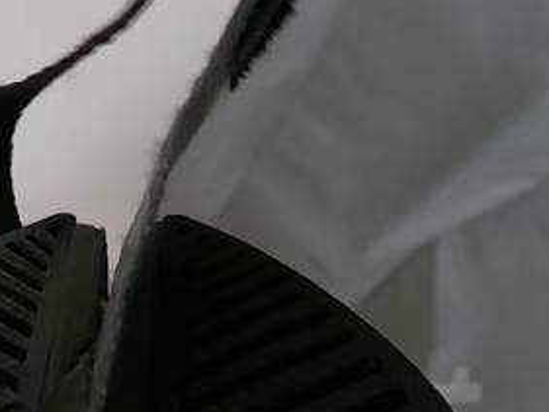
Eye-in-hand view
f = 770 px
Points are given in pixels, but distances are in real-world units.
pixel (141, 118)–pixel (18, 131) distance: 77 millimetres
pixel (34, 190)–pixel (77, 47) distance: 123 millimetres
pixel (170, 94)–pixel (65, 147) distance: 77 millimetres
pixel (65, 147) depth from viewpoint: 474 millimetres
